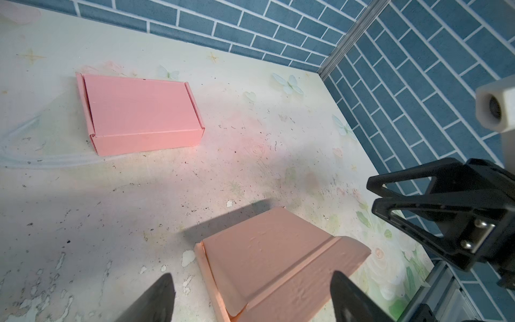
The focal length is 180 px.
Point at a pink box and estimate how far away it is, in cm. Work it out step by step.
Position in the image: (142, 114)
Endpoints: (137, 78), (146, 150)
Span in the image = √((146 − 137)² + (150 − 78)²) = 73 px
Actual span ≈ 11.1 cm
Depth = focal length × actual span ÷ span in the image = 180 × 11.1 ÷ 73 = 27.4 cm
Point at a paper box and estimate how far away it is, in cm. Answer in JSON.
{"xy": [269, 262], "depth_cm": 19.9}
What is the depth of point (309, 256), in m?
0.199
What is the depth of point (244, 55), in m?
0.586
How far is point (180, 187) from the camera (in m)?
0.292
